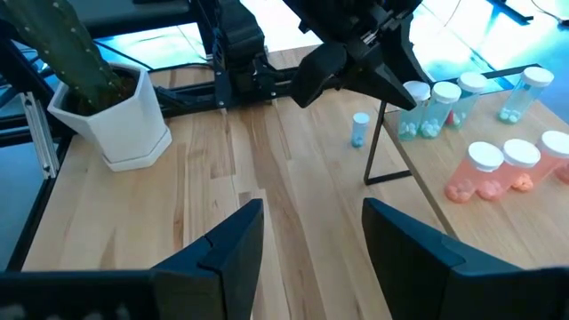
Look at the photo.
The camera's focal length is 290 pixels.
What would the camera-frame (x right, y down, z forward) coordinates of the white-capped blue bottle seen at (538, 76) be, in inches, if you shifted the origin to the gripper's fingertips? 9.7, -4.1, 7.3
